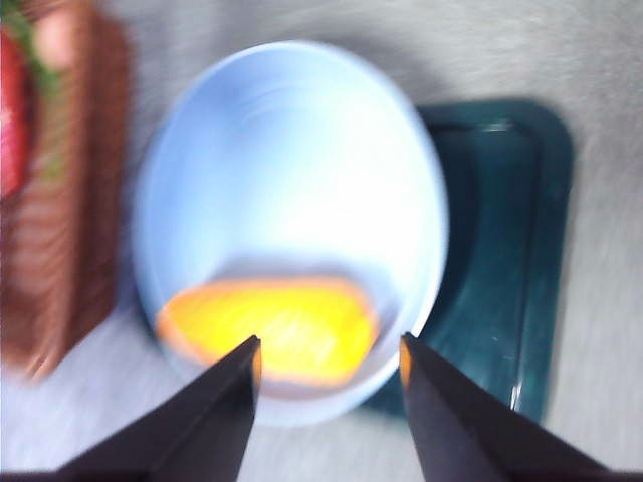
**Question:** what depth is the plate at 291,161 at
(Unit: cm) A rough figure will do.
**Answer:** 26 cm

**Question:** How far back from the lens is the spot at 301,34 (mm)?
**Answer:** 266 mm

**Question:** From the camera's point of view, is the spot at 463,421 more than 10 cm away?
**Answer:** No

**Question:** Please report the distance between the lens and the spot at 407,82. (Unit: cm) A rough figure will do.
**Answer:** 23 cm

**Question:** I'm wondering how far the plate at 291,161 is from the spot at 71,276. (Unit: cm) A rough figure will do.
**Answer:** 17 cm

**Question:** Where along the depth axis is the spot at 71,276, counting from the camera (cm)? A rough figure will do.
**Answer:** 30 cm

